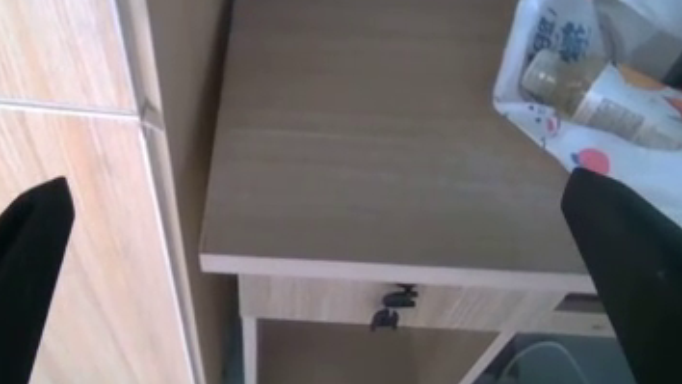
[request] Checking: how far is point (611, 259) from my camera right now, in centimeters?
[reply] 12.4 cm
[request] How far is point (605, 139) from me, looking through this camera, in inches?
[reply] 20.5 in
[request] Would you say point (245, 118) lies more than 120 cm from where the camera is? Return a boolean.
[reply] false
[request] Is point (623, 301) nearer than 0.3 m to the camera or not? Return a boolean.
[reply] true
